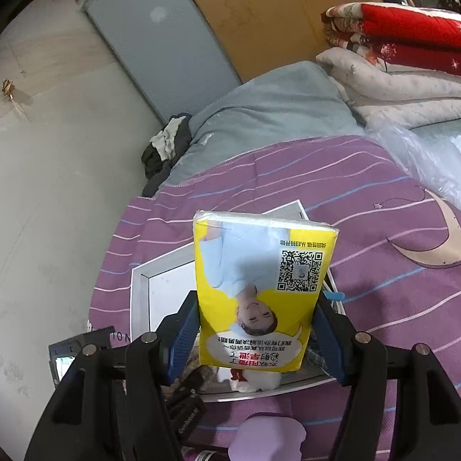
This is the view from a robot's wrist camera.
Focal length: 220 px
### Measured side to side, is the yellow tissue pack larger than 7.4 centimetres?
No

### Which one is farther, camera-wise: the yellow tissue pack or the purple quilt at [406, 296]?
The purple quilt

